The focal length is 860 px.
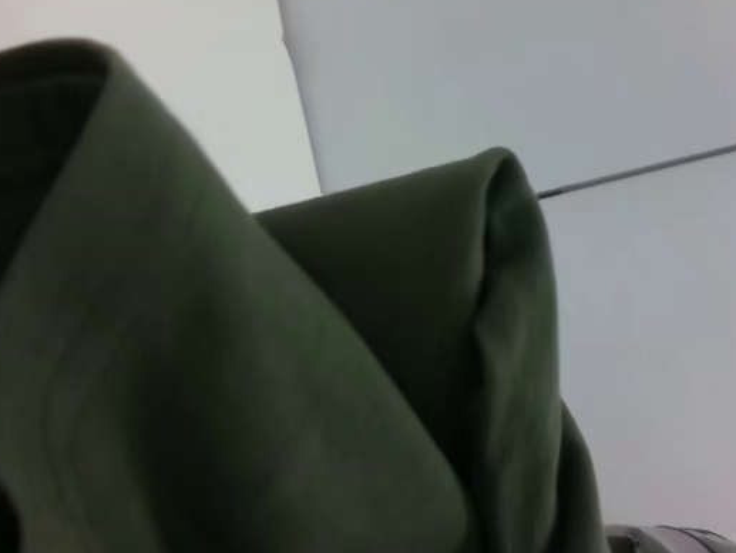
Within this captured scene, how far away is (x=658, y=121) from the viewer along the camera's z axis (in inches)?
28.01

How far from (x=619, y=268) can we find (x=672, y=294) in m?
0.044

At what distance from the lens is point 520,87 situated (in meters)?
0.735

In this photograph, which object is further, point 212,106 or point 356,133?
point 356,133

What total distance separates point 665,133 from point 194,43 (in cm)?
40.4

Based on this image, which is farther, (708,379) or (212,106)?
(708,379)

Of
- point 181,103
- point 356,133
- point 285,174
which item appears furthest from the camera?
point 356,133

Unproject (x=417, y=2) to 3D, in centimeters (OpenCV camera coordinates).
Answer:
(4.3, -23.9, 75.8)

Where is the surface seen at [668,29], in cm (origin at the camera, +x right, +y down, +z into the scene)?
(24.2, -20.0, 71.6)

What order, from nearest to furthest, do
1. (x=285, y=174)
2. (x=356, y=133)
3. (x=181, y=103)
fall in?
(x=181, y=103) < (x=285, y=174) < (x=356, y=133)

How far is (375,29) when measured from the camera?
30.08 inches

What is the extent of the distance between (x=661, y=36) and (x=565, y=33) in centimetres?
7.5

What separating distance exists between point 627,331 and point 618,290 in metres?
0.033

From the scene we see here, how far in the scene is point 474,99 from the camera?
2.431 ft

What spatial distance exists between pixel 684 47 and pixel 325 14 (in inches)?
11.92

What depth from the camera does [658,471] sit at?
690 millimetres

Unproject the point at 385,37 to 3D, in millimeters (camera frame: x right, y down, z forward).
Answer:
(15, -210, 761)

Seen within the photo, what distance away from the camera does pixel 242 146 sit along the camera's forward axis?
537 millimetres

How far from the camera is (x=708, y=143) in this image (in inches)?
27.69

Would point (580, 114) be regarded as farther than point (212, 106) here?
Yes

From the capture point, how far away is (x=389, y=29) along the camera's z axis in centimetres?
76.1

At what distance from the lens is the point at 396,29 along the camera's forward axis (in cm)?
76.0

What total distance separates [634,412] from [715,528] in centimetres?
10.1
